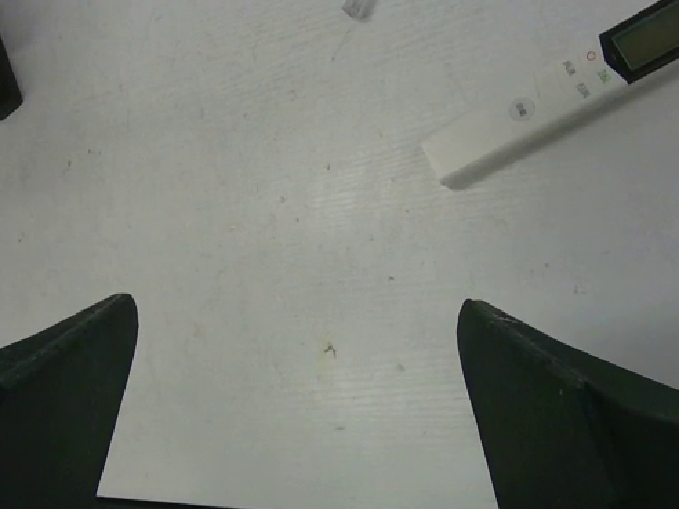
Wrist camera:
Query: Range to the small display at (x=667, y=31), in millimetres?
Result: ~255 mm.
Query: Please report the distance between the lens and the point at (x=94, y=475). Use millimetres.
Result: ~117 mm.
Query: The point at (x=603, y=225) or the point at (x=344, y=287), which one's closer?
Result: The point at (x=603, y=225).
